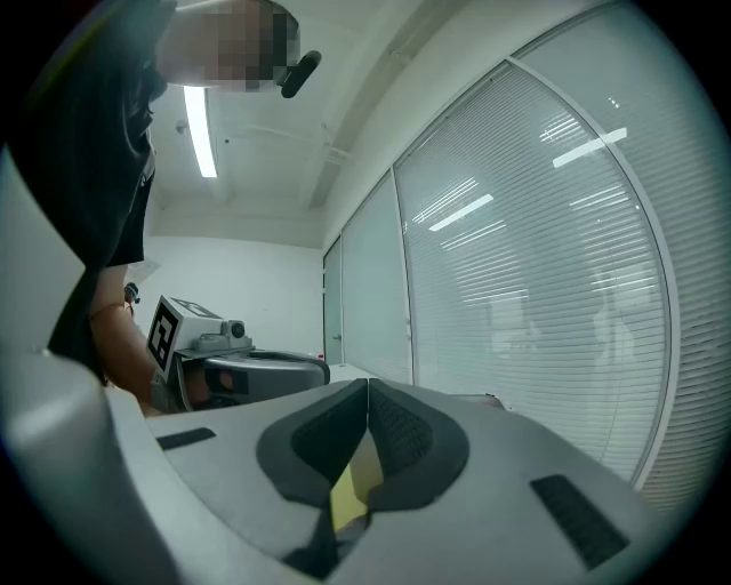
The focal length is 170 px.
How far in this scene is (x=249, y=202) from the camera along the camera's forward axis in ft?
8.345

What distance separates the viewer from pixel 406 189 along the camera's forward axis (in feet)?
3.562

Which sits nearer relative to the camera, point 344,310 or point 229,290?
point 344,310

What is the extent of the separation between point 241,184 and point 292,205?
1.000 metres

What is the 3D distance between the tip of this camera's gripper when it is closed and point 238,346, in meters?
0.150

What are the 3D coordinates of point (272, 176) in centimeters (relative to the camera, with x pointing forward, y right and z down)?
(229.9, -155.0, -190.6)

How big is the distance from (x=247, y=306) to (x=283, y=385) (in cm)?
279.8

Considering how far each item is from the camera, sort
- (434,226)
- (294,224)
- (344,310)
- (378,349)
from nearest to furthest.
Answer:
(434,226)
(378,349)
(344,310)
(294,224)

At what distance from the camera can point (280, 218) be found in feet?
9.111

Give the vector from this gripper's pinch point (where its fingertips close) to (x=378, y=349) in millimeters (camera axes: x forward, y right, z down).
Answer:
(1158, 93, 371)

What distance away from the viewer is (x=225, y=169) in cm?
183.7

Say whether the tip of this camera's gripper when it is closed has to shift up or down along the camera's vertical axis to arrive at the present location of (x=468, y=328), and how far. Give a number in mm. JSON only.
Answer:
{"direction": "down", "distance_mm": 103}

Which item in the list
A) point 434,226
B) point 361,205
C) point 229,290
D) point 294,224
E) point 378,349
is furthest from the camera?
point 294,224

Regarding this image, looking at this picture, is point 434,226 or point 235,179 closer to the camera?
point 434,226

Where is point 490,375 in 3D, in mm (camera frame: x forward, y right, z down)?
(572, 499, 334)

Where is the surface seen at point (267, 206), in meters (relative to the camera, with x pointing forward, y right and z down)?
(2.700, -1.812, -1.583)

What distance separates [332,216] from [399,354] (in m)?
2.298

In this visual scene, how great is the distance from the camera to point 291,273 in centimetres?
270.8

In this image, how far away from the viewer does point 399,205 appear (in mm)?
1125

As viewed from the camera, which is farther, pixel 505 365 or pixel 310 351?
pixel 310 351

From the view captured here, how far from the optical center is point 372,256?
56.11 inches

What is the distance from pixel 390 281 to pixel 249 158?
273.3 centimetres

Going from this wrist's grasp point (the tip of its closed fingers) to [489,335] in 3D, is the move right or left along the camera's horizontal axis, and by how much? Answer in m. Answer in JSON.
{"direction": "right", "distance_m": 0.499}

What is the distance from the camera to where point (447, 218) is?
79.7 cm

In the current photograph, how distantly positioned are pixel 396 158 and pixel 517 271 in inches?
47.24

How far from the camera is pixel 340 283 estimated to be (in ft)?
6.623

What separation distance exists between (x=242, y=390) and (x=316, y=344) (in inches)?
110.17
